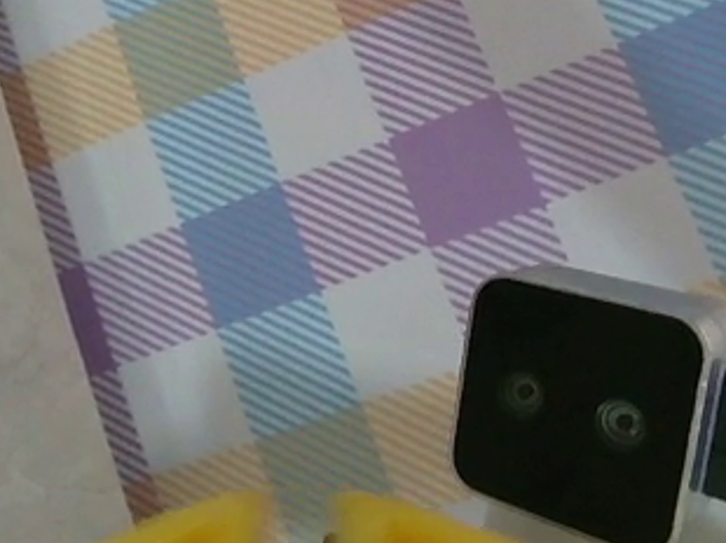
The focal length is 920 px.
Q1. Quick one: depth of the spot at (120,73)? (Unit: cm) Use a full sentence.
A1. The distance between the lens and the spot at (120,73) is 72.9 cm.

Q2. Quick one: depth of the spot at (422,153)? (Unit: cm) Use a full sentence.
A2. The distance between the lens and the spot at (422,153) is 68.3 cm.

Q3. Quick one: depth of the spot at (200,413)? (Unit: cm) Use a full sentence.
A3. The distance between the lens and the spot at (200,413) is 71.3 cm.

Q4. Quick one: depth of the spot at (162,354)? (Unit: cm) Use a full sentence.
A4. The distance between the lens and the spot at (162,354) is 72.0 cm.

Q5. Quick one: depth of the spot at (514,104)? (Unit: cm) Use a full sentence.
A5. The distance between the lens and the spot at (514,104) is 66.9 cm.

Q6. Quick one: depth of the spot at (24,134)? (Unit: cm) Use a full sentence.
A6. The distance between the lens and the spot at (24,134) is 74.4 cm.

